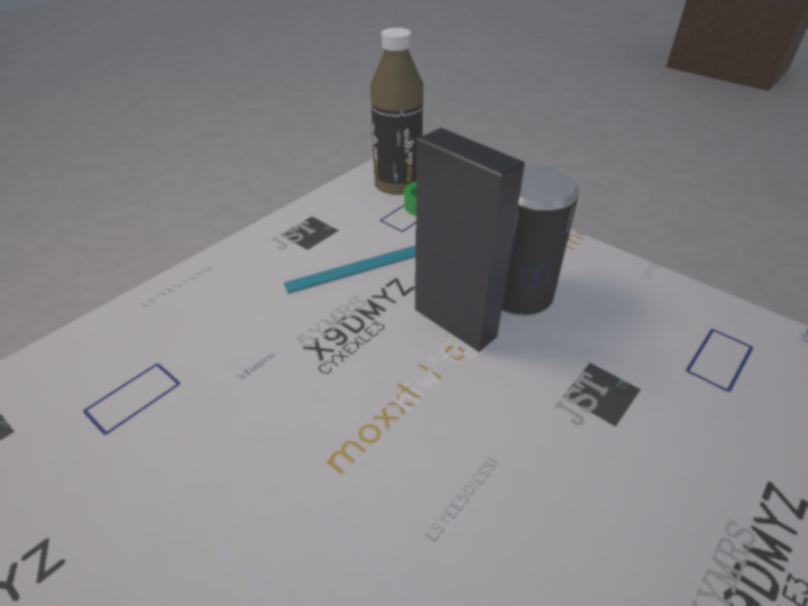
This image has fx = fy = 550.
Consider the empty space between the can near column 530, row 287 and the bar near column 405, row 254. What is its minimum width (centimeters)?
6.5 centimeters
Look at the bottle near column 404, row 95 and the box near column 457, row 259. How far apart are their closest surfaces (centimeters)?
18.6 centimeters
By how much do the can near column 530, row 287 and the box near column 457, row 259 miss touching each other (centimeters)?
2.6 centimeters
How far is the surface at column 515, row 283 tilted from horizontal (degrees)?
90 degrees
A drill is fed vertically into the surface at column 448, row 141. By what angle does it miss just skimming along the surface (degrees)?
90 degrees
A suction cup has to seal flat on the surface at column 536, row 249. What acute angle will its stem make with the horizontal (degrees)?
0 degrees
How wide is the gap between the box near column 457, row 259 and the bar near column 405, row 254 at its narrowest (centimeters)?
6.3 centimeters
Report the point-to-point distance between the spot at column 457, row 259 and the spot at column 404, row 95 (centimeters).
24.2 centimeters
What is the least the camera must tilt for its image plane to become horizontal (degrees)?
48 degrees
